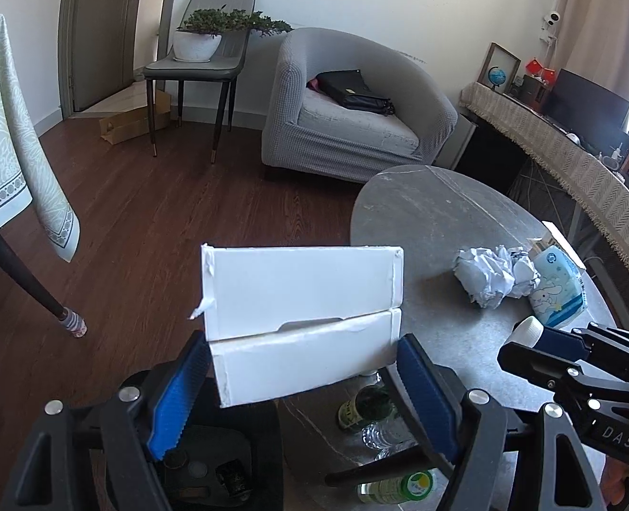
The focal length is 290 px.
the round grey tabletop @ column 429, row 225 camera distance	27.8 cm
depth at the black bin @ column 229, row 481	42.8 cm
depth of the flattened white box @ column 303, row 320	10.1 cm
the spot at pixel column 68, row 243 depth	36.1 cm
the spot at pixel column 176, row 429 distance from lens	7.1 cm
